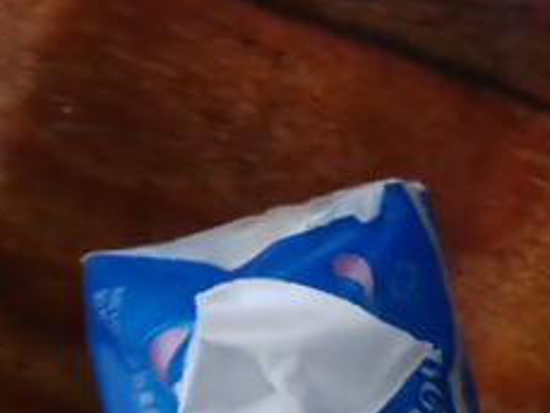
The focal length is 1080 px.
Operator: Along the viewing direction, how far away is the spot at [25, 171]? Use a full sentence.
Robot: From the viewpoint of this photo, the spot at [25, 171] is 48.8 cm away.
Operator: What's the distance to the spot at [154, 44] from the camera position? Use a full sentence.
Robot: The distance from the camera to the spot at [154, 44] is 47.9 cm.
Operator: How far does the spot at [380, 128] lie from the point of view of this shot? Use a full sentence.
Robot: The scene depth at the spot at [380, 128] is 45.6 cm.
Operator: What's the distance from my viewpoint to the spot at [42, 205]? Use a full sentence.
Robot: The spot at [42, 205] sits 48.6 cm from the camera.
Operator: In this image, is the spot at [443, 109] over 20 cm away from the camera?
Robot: yep
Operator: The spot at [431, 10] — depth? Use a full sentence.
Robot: The spot at [431, 10] has a depth from the camera of 45.5 cm.
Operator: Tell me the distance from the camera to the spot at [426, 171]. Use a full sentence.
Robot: The distance between the lens and the spot at [426, 171] is 45.1 cm.
